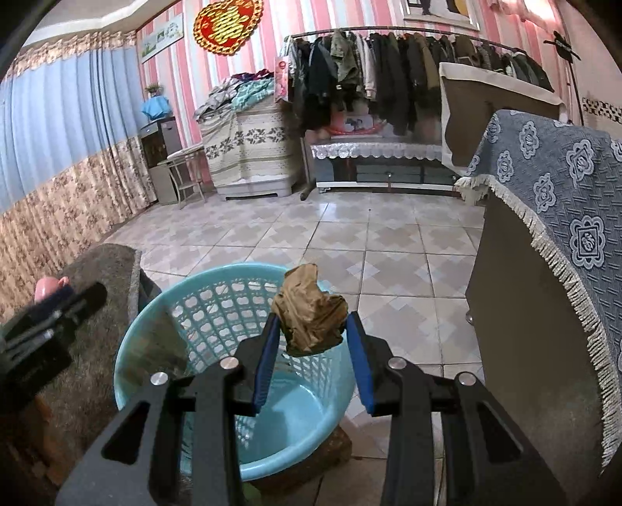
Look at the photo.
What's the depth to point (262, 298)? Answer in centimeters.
30.3 centimeters.
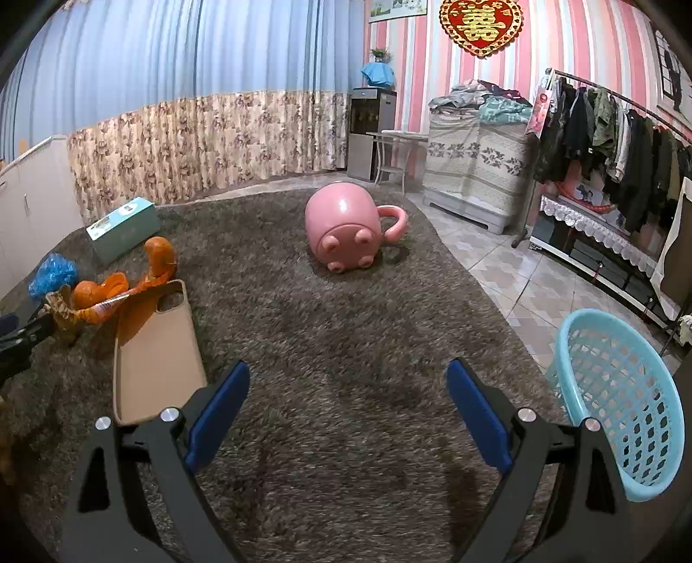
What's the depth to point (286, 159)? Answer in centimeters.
244.7 centimeters.
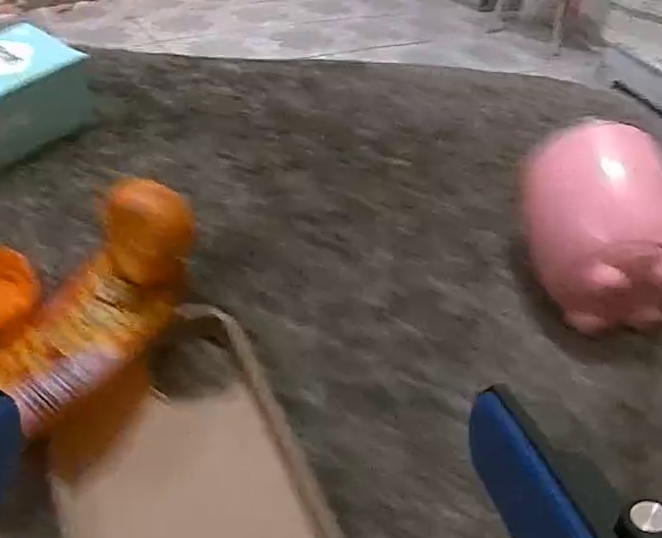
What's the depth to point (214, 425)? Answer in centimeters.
19.4 centimeters.
